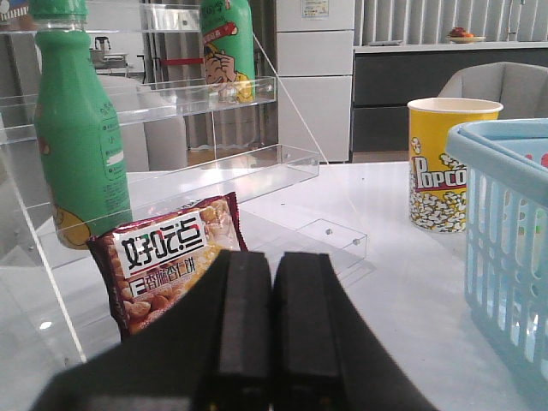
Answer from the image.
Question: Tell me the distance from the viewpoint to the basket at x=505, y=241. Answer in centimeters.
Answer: 34.0 cm

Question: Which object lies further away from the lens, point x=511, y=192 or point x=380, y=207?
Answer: point x=380, y=207

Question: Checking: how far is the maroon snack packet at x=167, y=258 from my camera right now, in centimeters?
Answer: 35.3 cm

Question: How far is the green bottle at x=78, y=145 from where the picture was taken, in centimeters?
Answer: 33.7 cm

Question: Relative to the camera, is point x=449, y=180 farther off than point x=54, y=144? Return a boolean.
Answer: true

